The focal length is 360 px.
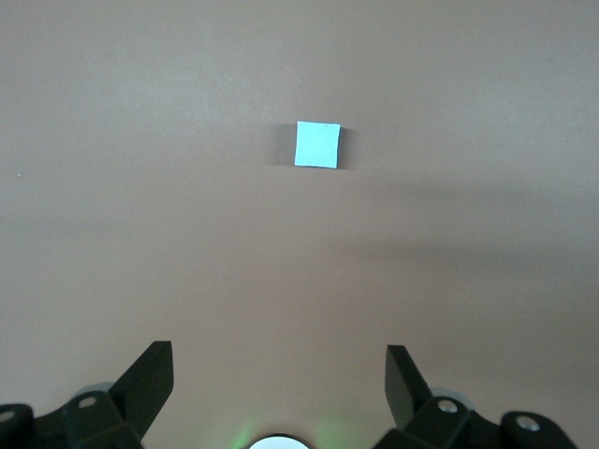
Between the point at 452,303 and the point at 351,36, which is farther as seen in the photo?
the point at 452,303

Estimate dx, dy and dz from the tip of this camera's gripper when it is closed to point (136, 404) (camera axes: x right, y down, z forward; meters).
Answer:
(-0.044, -0.004, -0.046)

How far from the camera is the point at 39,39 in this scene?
537 millimetres

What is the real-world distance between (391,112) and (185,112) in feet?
1.020

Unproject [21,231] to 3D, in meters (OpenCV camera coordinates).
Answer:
(-0.475, 0.005, 0.609)

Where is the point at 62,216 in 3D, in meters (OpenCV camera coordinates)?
(-0.401, -0.020, 0.600)

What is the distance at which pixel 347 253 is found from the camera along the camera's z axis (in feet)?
1.940

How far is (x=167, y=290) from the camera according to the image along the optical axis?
62.2 cm

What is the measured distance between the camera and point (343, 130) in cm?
54.7

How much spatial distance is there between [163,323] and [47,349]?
232mm

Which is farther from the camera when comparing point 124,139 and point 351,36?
point 124,139

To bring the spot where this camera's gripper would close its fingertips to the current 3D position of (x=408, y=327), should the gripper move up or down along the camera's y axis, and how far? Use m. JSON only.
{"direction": "down", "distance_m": 0.107}

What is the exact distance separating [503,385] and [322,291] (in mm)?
364

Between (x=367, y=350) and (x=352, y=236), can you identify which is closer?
(x=352, y=236)

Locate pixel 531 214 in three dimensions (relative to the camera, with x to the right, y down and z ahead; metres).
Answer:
(0.357, -0.022, 0.562)

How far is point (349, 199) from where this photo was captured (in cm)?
57.1

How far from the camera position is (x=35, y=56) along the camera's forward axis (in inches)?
21.35

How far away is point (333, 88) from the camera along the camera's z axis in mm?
533

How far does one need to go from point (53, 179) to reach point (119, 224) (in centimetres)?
12.7

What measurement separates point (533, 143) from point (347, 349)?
441mm

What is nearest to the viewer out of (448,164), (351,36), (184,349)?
(351,36)

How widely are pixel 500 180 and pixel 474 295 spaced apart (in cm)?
19.1

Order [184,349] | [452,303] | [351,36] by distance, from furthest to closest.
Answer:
[184,349], [452,303], [351,36]

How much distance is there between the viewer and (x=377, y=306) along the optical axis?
61.0 centimetres

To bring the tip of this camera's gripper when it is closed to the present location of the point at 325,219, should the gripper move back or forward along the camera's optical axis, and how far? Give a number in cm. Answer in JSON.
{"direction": "forward", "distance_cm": 41.5}

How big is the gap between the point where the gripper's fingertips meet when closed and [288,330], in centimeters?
47.8

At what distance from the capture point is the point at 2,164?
584 mm
